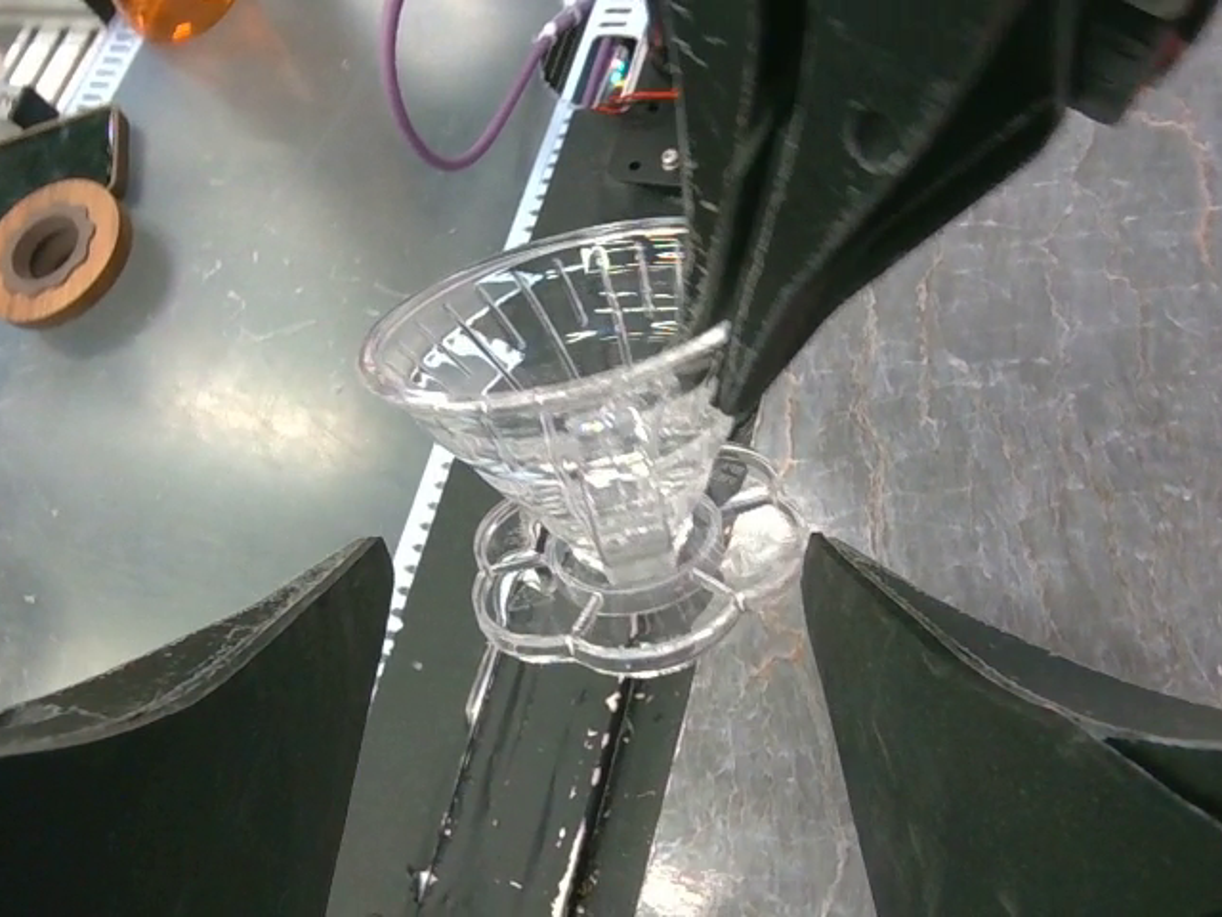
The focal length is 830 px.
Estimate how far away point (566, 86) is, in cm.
48.9
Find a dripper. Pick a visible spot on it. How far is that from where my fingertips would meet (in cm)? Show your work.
Where the fingertips would meet: at (594, 558), depth ≈ 14.9 cm
Dripper: at (539, 358), depth ≈ 22.8 cm
Ahead = object depth - fingertip depth = 22.8 - 14.9 = 7.9 cm
Right of the fingertips ≈ -1.6 cm
Down from the fingertips ≈ -4.6 cm
Distance = √(ahead² + right² + down²) = √(7.9² + (-1.6)² + (-4.6)²) = 9.3 cm
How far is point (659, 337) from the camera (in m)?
0.225
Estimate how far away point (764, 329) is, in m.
0.145
